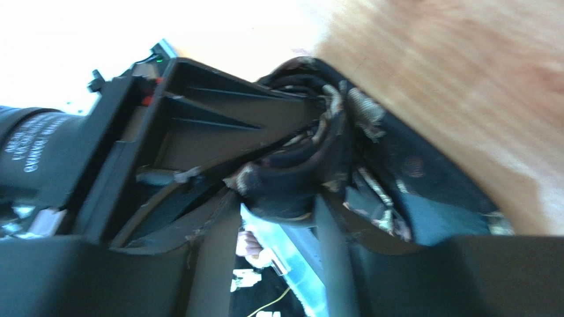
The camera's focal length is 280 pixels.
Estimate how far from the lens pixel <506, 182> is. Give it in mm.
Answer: 97 millimetres
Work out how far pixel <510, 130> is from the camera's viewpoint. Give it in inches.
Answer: 3.4 inches
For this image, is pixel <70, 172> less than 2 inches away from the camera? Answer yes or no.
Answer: no
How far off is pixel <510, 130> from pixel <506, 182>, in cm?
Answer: 2.1 centimetres
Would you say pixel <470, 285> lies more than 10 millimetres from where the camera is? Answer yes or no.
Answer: yes
